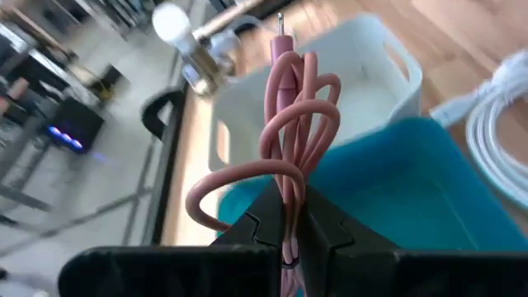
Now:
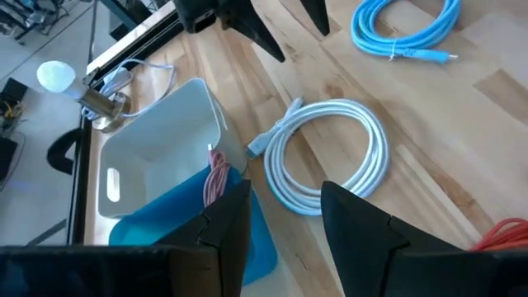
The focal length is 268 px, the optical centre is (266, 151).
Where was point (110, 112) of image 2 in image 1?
[212, 75]
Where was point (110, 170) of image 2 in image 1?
[221, 125]
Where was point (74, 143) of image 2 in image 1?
[171, 105]
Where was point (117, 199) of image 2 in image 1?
[226, 159]
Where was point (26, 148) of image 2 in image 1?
[111, 127]
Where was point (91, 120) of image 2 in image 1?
[189, 83]
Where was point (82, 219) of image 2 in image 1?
[169, 185]
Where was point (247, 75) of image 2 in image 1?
[405, 34]
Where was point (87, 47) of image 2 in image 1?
hidden
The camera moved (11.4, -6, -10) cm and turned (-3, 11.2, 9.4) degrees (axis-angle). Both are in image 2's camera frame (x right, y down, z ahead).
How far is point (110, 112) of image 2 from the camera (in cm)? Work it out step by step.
Match in image 1: (212, 75)
Lens distortion: small
Corrected for the turn = (212, 75) rotated by (3, -11.2, -9.4) degrees = (139, 69)
Disparity in y = 69 − 112 = -43 px
Pixels from centre = 69 − 151 = -82 px
Depth = (focal length × move down − pixels from centre × move ahead) ÷ disparity = (268 × (-6) − (-82) × (-10)) ÷ (-43) = (-1608 − 820) ÷ (-43) = -2428 ÷ (-43) = 56.5 cm
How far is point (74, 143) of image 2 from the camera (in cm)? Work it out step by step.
Match in image 1: (171, 105)
Lens distortion: small
Corrected for the turn = (171, 105) rotated by (3, -11.2, -9.4) degrees = (97, 108)
Disparity in y = 108 − 143 = -35 px
Pixels from centre = 108 − 151 = -43 px
Depth = (focal length × move down − pixels from centre × move ahead) ÷ disparity = (268 × (-6) − (-43) × (-10)) ÷ (-35) = (-1608 − 430) ÷ (-35) = -2038 ÷ (-35) = 58.2 cm
